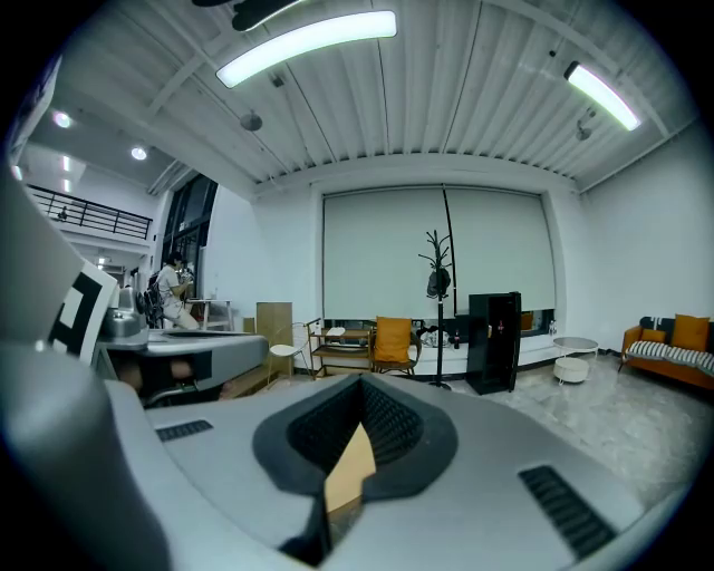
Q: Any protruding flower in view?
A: No
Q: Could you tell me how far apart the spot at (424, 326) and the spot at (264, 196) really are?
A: About 3.09 m
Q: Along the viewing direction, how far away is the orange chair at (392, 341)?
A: About 1.72 m
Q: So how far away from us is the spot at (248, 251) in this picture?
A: About 2.29 m
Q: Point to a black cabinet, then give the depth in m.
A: (493, 341), 1.48 m
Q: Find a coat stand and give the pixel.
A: (437, 278)
